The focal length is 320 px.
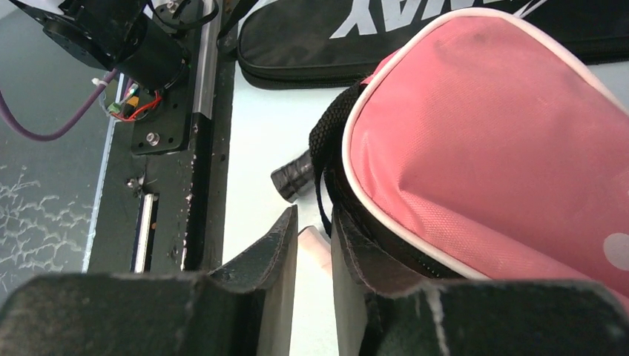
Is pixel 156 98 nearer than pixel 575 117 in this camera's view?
No

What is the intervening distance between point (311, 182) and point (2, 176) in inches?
17.11

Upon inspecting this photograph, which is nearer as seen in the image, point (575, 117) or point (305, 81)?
point (575, 117)

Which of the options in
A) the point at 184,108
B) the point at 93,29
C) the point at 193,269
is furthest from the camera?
the point at 184,108

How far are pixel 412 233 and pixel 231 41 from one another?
1.020ft

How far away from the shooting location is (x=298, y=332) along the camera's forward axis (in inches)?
10.04

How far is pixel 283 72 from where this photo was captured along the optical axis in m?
0.31

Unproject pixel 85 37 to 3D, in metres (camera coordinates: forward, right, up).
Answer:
(0.254, -0.186, 0.113)

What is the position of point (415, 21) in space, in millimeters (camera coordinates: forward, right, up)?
(289, 89, 143)

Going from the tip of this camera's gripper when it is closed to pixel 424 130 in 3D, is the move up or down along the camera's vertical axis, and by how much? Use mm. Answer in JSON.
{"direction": "up", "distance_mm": 33}

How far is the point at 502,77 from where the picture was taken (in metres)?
0.11

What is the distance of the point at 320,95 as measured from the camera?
307 mm

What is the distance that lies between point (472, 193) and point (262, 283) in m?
0.07

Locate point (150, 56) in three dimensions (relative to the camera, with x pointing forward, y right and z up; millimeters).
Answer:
(316, -166, 121)

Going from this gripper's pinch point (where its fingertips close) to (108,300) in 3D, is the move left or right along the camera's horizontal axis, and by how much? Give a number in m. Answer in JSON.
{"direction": "left", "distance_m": 0.019}

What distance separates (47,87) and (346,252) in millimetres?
540

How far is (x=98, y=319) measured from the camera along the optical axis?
0.03 meters

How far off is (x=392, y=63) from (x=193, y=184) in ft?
0.85

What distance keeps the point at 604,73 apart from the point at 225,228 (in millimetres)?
332

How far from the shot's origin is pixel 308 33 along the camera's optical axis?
31.4 centimetres

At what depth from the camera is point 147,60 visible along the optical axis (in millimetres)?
317

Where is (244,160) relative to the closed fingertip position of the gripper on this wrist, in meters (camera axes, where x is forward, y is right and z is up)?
(0.165, -0.070, 0.034)

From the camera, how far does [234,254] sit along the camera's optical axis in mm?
290

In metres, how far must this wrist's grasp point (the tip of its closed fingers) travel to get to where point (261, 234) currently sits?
0.15

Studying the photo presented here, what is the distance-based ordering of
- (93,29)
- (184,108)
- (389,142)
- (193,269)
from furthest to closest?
1. (184,108)
2. (193,269)
3. (93,29)
4. (389,142)

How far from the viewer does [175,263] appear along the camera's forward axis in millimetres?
304
